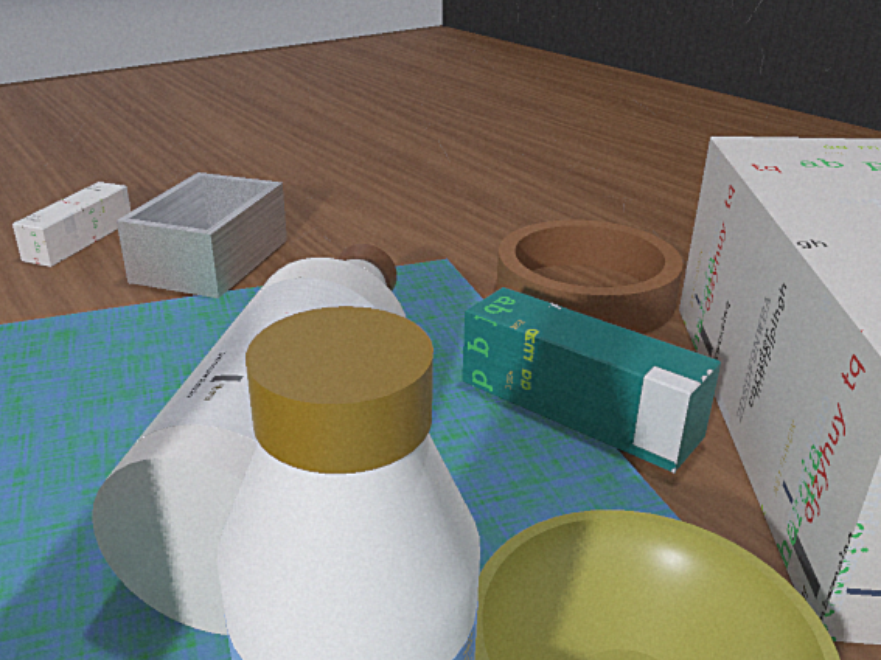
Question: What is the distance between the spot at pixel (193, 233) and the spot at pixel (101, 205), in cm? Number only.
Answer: 11.7

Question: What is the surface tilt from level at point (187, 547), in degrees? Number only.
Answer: 90

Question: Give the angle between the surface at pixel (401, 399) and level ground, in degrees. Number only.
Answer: 89

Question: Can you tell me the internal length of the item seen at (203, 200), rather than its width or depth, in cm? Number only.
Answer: 7.2

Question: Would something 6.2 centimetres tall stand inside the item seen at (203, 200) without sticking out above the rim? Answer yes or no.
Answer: No

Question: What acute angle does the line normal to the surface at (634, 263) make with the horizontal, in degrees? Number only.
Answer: 0

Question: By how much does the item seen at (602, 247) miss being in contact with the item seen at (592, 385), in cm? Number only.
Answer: 3.7

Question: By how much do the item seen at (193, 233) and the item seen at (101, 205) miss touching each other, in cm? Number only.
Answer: 5.4

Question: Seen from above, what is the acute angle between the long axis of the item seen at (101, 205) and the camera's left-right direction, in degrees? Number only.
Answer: 70

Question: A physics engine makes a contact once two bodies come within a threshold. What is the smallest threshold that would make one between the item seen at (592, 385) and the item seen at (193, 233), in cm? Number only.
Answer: 14.8

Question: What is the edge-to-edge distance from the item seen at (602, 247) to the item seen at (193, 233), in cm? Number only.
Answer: 13.5

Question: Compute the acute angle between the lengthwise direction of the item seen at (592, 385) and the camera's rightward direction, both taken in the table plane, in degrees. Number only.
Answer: 37

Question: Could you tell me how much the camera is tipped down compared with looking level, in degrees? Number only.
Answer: 30

